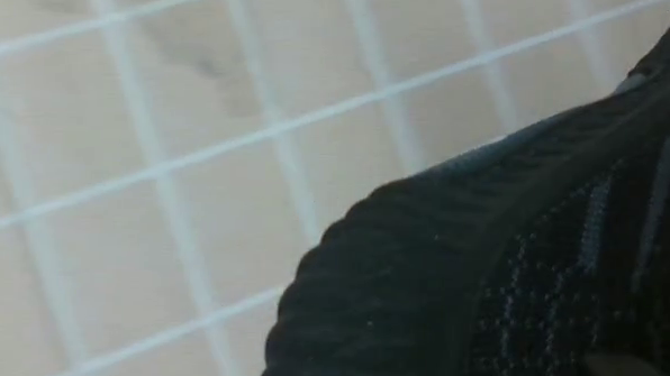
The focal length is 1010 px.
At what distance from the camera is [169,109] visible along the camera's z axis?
1.012 ft

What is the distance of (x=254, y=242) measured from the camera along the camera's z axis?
313 millimetres

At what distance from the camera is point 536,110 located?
35.5cm

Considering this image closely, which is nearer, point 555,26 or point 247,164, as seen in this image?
point 247,164

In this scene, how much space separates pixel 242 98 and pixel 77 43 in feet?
0.174

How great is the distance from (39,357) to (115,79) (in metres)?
0.085

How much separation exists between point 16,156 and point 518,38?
17.5cm

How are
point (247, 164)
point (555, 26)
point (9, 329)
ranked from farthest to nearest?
point (555, 26)
point (247, 164)
point (9, 329)

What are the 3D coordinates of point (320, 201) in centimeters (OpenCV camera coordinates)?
(-0.5, 0.4, 32.3)

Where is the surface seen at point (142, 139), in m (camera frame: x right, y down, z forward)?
(-0.058, -0.015, 0.304)

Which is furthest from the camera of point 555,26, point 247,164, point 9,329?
point 555,26

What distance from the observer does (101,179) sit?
298 mm

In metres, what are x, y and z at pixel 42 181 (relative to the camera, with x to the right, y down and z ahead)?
(-0.085, -0.002, 0.292)

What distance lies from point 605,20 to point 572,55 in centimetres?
2.0

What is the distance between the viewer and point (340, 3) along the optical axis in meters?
0.333

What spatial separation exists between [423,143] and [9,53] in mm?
135

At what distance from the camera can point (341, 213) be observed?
0.325 m

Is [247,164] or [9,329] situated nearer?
[9,329]

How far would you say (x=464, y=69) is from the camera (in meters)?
0.347

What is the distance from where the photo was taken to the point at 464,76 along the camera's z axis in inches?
13.65

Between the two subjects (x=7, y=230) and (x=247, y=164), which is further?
(x=247, y=164)

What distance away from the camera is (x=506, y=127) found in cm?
35.0

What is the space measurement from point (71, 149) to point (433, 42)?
0.416 ft
